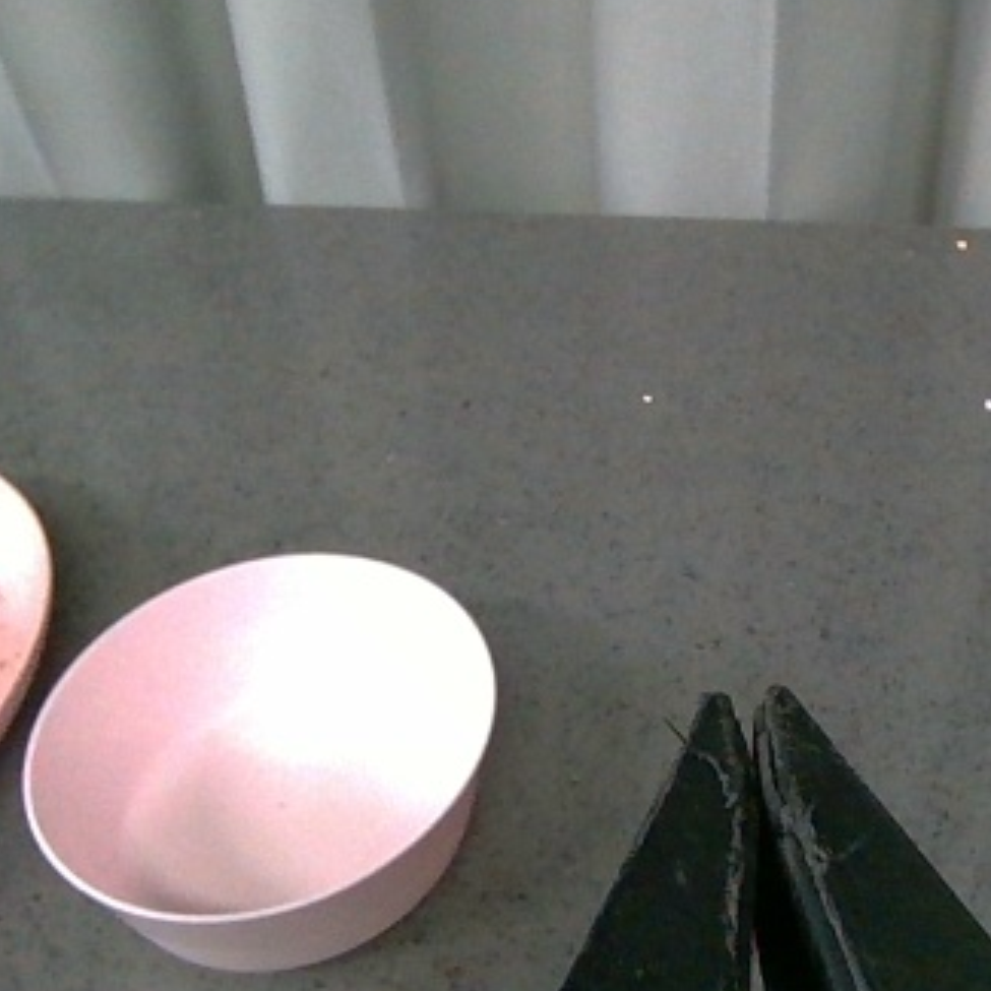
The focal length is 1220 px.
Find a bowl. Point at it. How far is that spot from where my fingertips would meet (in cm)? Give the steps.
Where the fingertips would meet: pixel (746, 726), depth ≈ 10.0 cm
Bowl: pixel (254, 766), depth ≈ 35.5 cm
Ahead = object depth − fingertip depth = 35.5 − 10.0 = 25.5 cm
Right of the fingertips ≈ -12.4 cm
Down from the fingertips ≈ 6.9 cm
Total distance = √(ahead² + right² + down²) = √(25.5² + (-12.4)² + 6.9²) = 29.2 cm
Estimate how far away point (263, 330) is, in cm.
56.1
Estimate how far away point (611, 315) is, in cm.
57.6
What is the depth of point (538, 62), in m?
0.63
